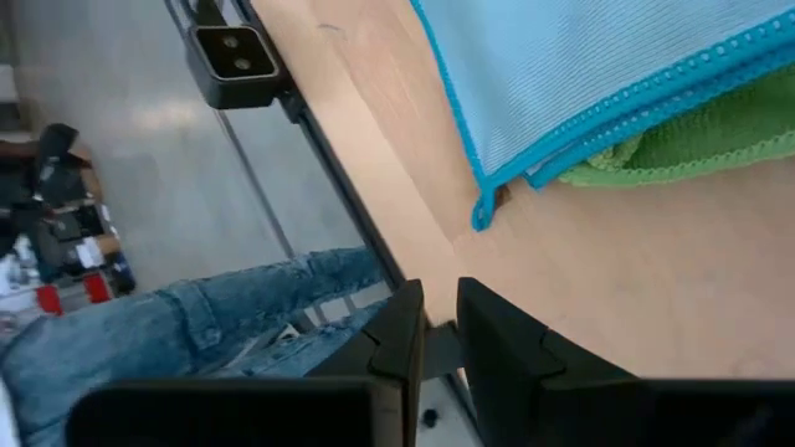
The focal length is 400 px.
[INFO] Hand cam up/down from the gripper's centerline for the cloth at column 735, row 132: Up.
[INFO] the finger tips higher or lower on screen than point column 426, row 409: Higher.
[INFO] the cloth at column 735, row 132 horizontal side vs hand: Right.
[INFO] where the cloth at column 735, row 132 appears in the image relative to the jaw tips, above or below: Above.
